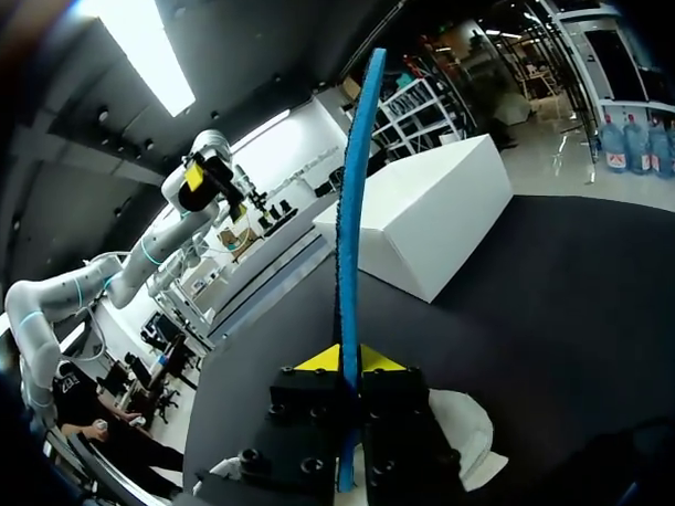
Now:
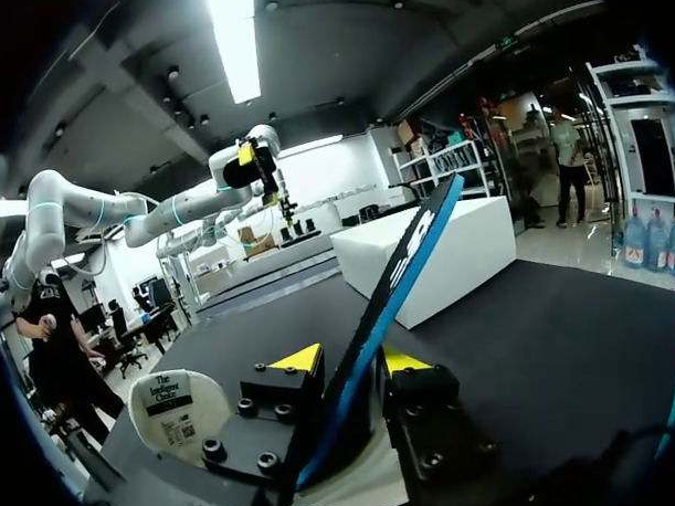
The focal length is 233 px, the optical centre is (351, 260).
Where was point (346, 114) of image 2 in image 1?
[286, 88]
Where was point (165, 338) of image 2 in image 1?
[187, 367]
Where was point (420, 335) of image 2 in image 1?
[444, 306]
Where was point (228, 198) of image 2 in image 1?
[194, 220]
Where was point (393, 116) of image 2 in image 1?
[335, 76]
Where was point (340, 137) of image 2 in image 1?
[288, 112]
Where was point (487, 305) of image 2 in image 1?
[501, 256]
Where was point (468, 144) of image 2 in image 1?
[419, 82]
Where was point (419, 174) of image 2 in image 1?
[377, 123]
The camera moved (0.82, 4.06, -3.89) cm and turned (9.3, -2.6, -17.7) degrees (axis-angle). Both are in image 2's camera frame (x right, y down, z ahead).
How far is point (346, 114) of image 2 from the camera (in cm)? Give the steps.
In image 1: (286, 88)
Lens distortion: too large to triangulate
Depth by eye ≈ 452.1 cm
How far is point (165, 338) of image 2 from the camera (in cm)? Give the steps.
In image 1: (187, 367)
Lens distortion: too large to triangulate
Depth by eye ≈ 323.9 cm
